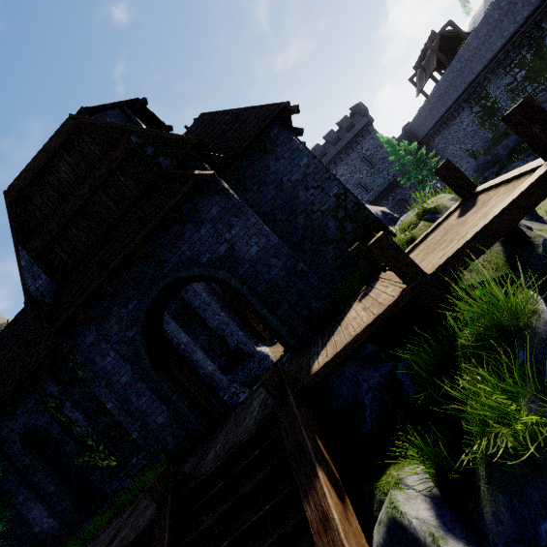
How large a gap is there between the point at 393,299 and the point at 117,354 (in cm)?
752

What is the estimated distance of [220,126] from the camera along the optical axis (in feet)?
38.5

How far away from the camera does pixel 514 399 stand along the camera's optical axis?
3215 millimetres

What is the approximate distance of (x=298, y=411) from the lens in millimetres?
4907

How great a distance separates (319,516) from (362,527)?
3.02 feet

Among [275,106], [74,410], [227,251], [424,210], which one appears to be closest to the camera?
[227,251]

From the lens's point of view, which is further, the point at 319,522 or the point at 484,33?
the point at 484,33

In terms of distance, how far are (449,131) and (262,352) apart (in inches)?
1431

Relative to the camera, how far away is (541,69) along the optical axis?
2293 cm

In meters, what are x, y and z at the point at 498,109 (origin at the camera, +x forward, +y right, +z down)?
(28.83, 21.29, -15.56)

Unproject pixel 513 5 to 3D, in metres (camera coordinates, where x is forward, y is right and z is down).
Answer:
(20.68, 16.40, -18.36)

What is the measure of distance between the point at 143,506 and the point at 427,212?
36.1 ft

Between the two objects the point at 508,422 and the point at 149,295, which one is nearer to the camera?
the point at 508,422

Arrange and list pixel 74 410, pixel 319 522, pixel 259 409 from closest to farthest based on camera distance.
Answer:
pixel 319 522 → pixel 259 409 → pixel 74 410

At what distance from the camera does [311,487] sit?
395 centimetres

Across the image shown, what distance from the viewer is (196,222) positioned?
327 inches

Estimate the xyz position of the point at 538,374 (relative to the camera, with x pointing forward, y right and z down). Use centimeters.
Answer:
(322, 278, 105)

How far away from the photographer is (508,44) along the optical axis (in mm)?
23013

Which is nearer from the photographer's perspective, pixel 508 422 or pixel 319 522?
pixel 508 422

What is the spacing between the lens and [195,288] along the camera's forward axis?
17.0m

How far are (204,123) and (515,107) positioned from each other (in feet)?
34.8

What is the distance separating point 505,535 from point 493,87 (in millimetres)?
35891

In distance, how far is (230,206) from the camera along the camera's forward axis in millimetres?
8104
